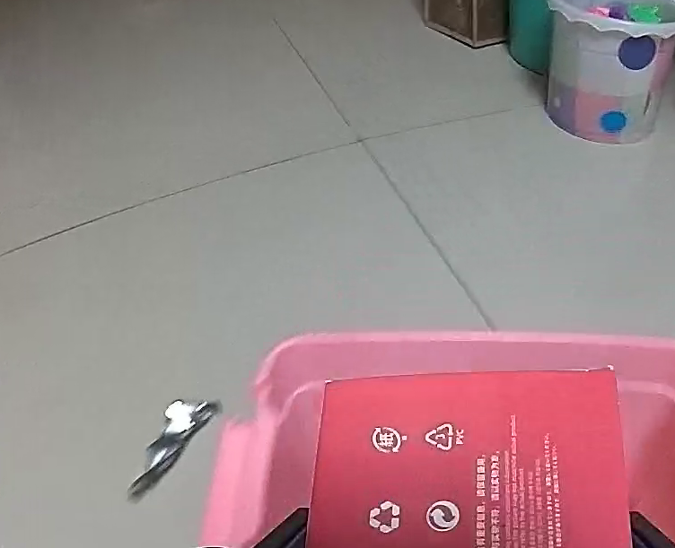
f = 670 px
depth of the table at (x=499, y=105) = not visible
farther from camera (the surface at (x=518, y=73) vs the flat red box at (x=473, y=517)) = the surface at (x=518, y=73)
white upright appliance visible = no
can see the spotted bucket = yes
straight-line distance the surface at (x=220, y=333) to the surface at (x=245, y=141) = 14 inches
